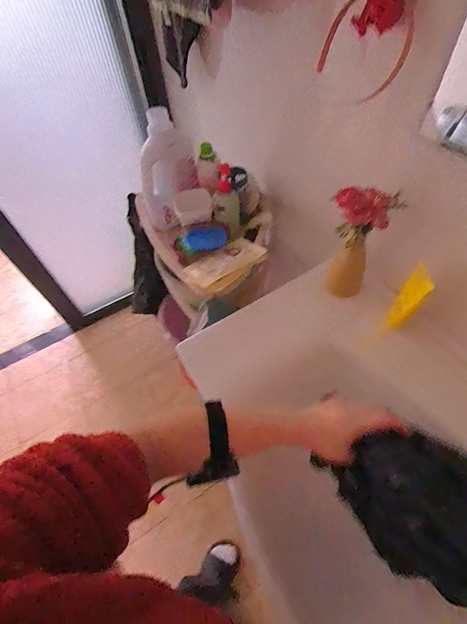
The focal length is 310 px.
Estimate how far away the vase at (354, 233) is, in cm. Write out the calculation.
Edge pixels: (398, 192), (339, 297)
Real size across the line of sight ≈ 21.7 cm
Size in the image = sqrt((398 - 339)^2 + (297 - 192)^2) = 120 px
Depth = focal length * real size / size in the image = 310 * 21.7 / 120 = 56.1 cm
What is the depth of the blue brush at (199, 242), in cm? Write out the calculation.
Edge pixels: (177, 245), (227, 234)
Real size across the line of sight ≈ 12.1 cm
Size in the image = sqrt((227 - 177)^2 + (245 - 234)^2) = 51 px
Depth = focal length * real size / size in the image = 310 * 12.1 / 51 = 73.5 cm
